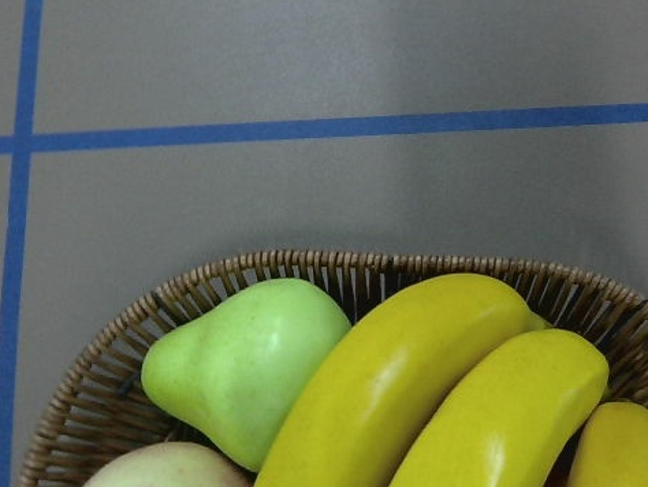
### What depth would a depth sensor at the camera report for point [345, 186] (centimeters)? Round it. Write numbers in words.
Thirty-two centimetres

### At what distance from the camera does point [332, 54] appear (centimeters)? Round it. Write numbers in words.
Thirty-three centimetres

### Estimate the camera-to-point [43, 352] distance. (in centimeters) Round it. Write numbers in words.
Thirty-two centimetres

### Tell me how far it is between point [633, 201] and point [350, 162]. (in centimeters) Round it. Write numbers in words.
Fourteen centimetres

